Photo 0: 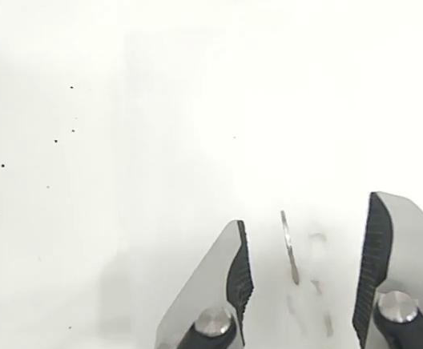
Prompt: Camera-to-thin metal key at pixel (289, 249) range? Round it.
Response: 15 cm

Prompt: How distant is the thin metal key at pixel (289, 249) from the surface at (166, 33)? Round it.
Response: 11 cm

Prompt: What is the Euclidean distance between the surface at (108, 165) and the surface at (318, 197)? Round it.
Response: 9 cm

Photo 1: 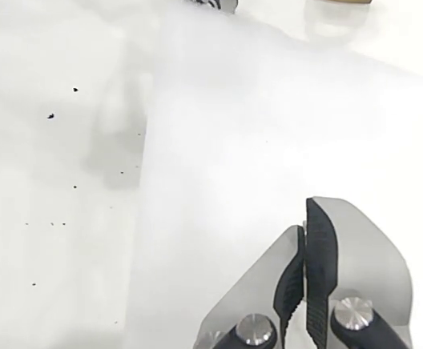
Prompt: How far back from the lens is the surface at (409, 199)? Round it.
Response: 21 cm

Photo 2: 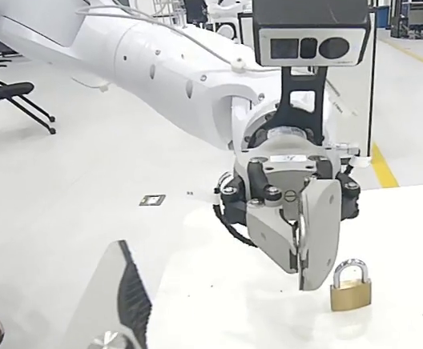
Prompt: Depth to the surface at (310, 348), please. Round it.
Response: 35 cm

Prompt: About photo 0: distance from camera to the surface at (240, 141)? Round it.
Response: 17 cm

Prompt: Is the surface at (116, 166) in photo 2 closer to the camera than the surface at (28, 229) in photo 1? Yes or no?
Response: no

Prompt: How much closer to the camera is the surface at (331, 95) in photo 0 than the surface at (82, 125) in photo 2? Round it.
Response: 402 cm

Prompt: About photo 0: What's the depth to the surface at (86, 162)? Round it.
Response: 18 cm

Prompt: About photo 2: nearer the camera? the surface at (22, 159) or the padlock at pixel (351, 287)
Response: the padlock at pixel (351, 287)

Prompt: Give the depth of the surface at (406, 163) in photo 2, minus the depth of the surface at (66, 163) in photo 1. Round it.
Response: 213 cm

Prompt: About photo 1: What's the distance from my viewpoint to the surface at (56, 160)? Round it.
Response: 23 cm

